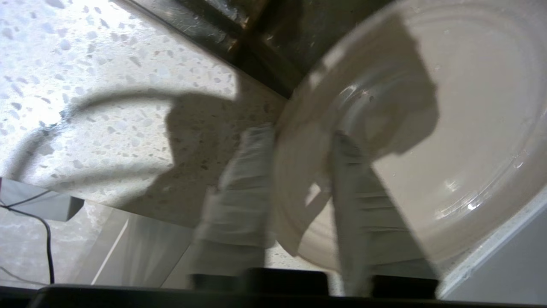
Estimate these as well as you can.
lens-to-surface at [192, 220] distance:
17.2 centimeters.
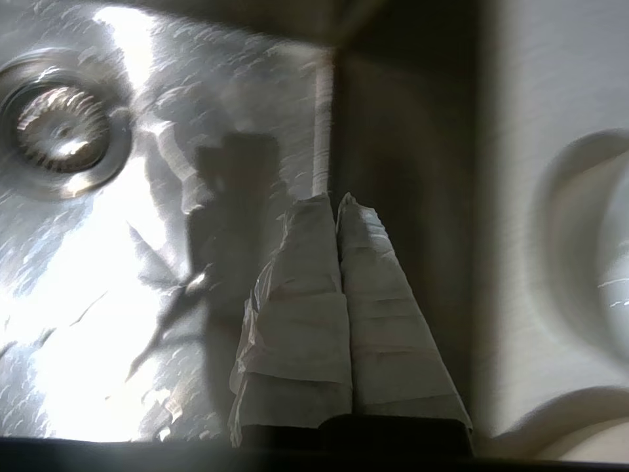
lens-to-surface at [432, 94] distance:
28.1 centimeters.
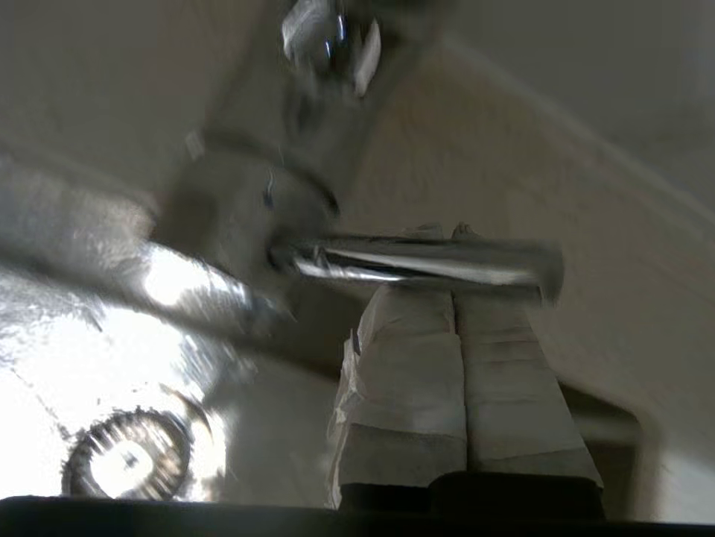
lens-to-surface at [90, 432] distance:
35.1 centimeters.
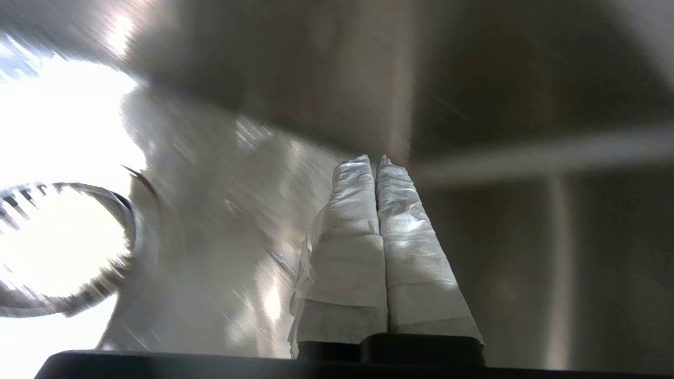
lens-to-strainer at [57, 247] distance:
18.3 centimeters.
